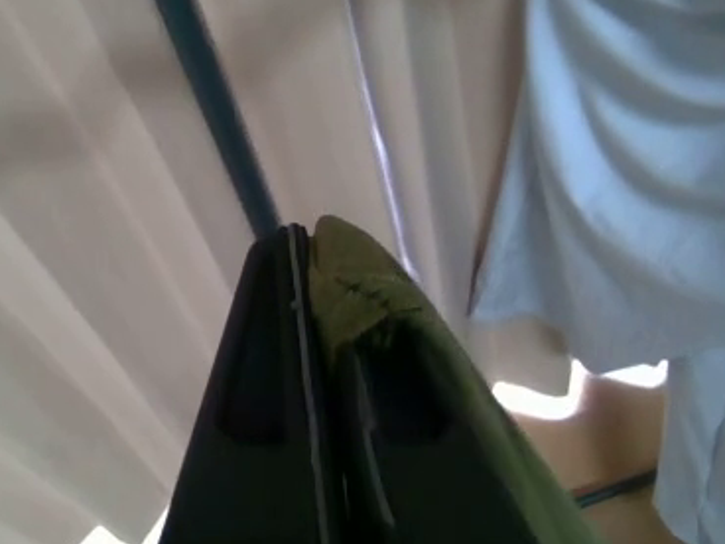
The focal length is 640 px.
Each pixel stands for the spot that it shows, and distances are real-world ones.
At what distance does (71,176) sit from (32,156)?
37mm

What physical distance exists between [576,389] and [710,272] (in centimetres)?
62.2

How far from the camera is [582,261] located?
63.7cm

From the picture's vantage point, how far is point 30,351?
25.87 inches

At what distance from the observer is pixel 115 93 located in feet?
1.623

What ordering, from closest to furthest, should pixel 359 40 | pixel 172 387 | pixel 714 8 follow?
pixel 714 8
pixel 359 40
pixel 172 387

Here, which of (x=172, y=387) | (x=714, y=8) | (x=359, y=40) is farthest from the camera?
(x=172, y=387)

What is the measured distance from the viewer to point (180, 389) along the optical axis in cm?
77.6

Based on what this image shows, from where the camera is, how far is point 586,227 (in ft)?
1.914

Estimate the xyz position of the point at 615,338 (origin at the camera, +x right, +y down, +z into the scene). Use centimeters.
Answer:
(24.6, 6.5, 67.8)

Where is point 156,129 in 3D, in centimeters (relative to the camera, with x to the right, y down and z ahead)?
(-17.6, -12.3, 52.9)

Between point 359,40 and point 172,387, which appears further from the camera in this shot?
point 172,387

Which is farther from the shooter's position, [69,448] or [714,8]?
[69,448]

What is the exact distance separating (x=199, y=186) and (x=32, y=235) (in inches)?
6.47

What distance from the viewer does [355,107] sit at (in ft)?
1.854

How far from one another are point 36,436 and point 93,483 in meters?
0.145

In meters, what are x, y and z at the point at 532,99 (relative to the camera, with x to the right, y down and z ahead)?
(0.135, -0.141, 0.548)

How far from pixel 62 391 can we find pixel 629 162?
0.633 meters

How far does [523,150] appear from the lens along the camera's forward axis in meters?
0.650

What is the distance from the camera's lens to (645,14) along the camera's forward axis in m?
0.444

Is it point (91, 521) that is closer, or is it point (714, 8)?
point (714, 8)

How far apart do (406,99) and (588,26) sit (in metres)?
0.152

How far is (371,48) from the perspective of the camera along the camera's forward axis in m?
0.529
